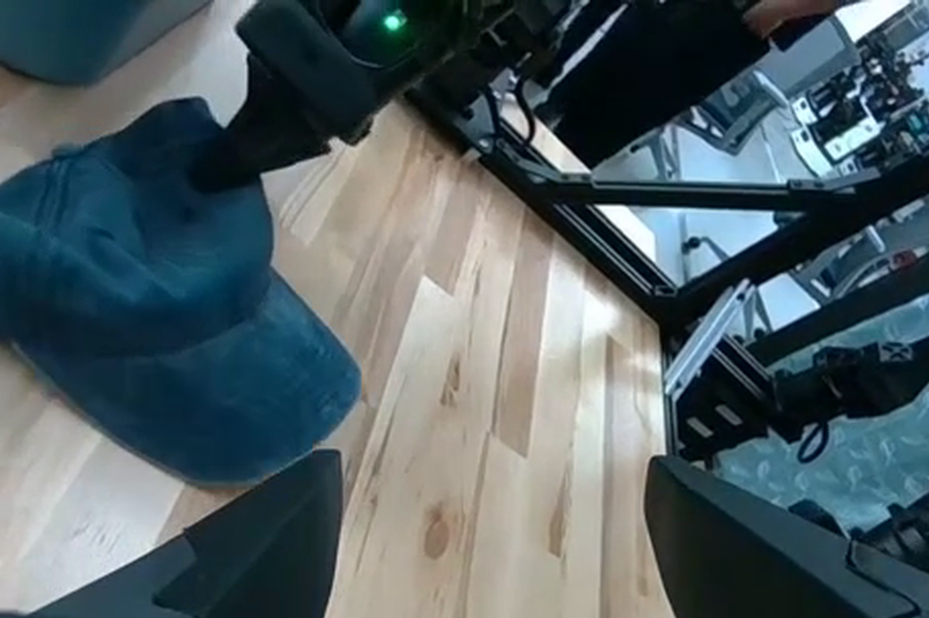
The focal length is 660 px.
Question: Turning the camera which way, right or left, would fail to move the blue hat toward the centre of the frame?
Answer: right

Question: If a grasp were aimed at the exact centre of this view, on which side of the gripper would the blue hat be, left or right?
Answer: left

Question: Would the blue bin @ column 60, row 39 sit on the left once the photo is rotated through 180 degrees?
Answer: no

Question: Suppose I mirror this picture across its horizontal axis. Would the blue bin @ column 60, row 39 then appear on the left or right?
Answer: left

